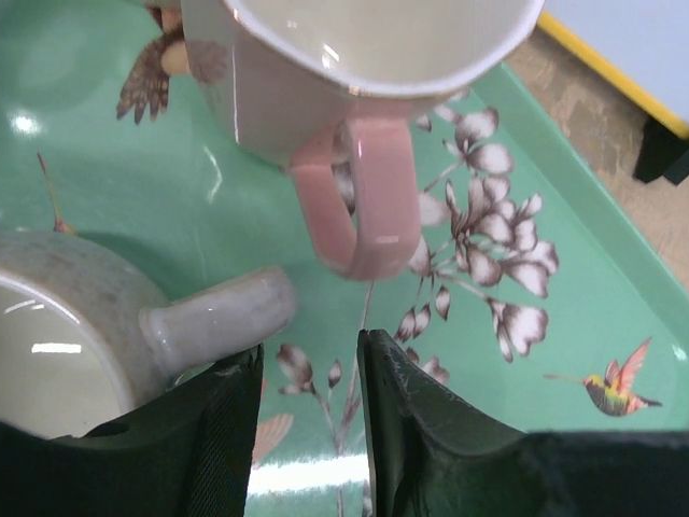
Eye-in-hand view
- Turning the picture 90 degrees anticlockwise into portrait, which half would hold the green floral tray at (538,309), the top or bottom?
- top
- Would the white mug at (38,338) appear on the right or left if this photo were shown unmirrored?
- left
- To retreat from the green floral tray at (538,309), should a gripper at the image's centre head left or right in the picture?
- left
